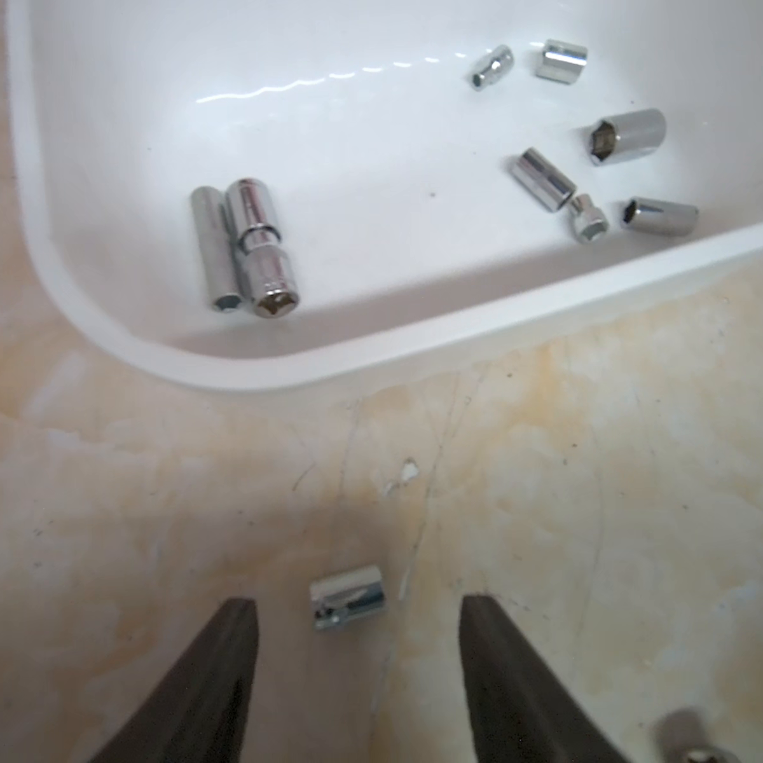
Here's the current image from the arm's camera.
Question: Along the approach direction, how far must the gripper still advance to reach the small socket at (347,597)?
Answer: about 0.7 in

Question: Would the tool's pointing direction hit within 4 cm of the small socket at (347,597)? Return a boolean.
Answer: true

